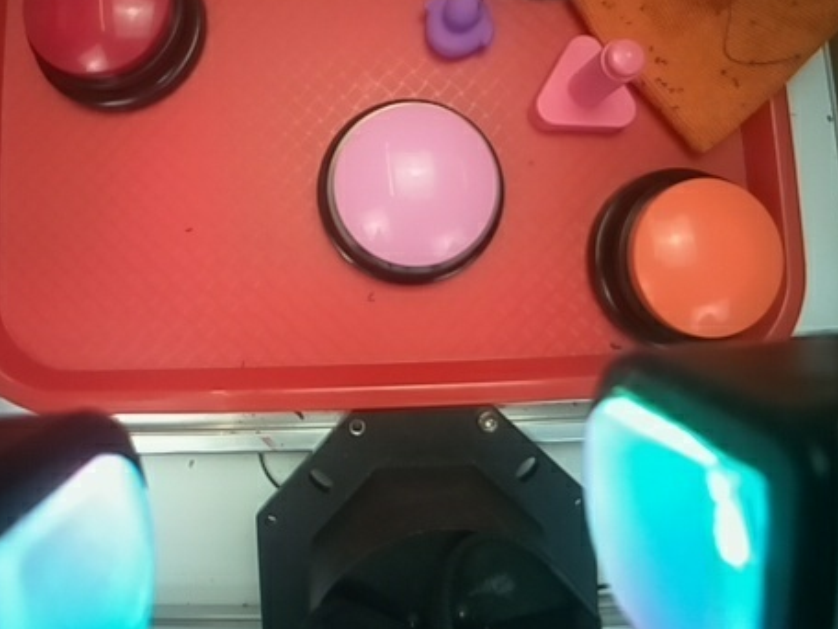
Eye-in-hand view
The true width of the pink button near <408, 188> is 8 cm.
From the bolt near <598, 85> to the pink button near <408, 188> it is 9 cm.
